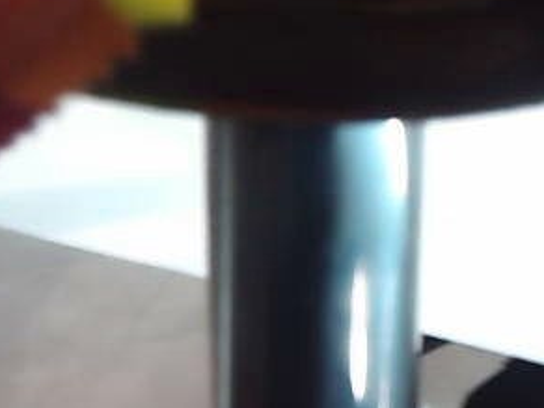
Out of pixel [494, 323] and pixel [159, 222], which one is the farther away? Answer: pixel [494, 323]
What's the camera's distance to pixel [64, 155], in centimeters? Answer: 15.7cm
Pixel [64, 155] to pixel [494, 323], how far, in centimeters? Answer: 13.1cm
